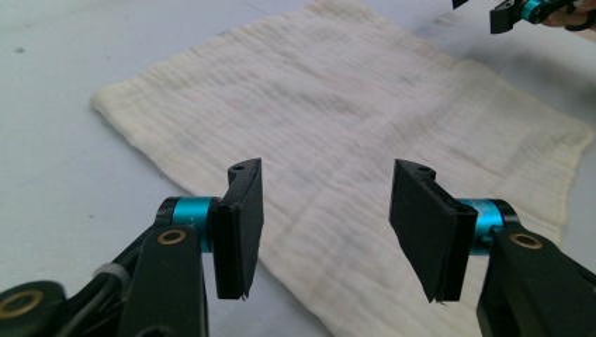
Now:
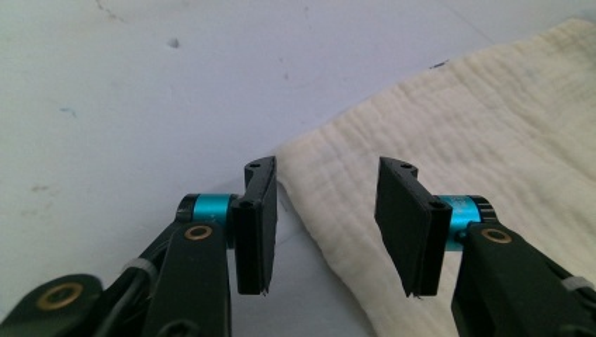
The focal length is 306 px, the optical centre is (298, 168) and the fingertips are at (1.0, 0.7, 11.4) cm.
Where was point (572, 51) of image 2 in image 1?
[326, 12]
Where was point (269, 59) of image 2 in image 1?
[95, 50]
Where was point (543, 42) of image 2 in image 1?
[305, 11]
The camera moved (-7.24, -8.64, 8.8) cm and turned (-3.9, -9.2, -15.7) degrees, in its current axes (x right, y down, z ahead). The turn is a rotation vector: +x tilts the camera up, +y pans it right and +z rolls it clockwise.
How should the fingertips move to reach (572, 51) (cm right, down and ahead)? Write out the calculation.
In image 1: (326, 12)
Lens distortion: small
With the camera's turn undone = (326, 12) rotated by (3.9, 9.2, 15.7) degrees = (426, 0)
Parallax in x = 426 - 572 = -146 px
Pixels from centre = 426 - 298 = 128 px
Depth = (focal length × move right - pixels from centre × move ahead) / parallax = (306 × (-7.24) - 128 × 8.8) / (-146) = (-2215.44 - 1126.4) / (-146) = -3341.84 / (-146) = 22.9 cm
Right of the camera ≈ 20.7 cm
Down from the camera ≈ -8.9 cm
Offset = (right, down, depth) - fingertips = (20.7, -8.9, 22.9) - (1.0, 0.7, 11.4) = (19.7, -9.6, 11.5) cm
If I closed now, would that point be between the fingertips? no
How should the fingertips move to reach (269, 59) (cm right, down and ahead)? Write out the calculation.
In image 1: (95, 50)
Lens distortion: small
With the camera's turn undone = (95, 50) rotated by (3.9, 9.2, 15.7) degrees = (193, -6)
Parallax in x = 193 - 269 = -76 px
Pixels from centre = 193 - 298 = -105 px
Depth = (focal length × move right - pixels from centre × move ahead) / parallax = (306 × (-7.24) - (-105) × 8.8) / (-76) = (-2215.44 - (-924)) / (-76) = -1291.44 / (-76) = 17.0 cm
Right of the camera = (x - centre x) × depth / focal length = (269 - 298) × 17.0 / 306 = -1.6 cm
Down from the camera = (y - centre y) × depth / focal length = (59 - 168) × 17.0 / 306 = -6.1 cm
Offset = (right, down, depth) - fingertips = (-1.6, -6.1, 17.0) - (1.0, 0.7, 11.4) = (-2.6, -6.8, 5.6) cm
If I closed now, would that point be between the fingertips? no
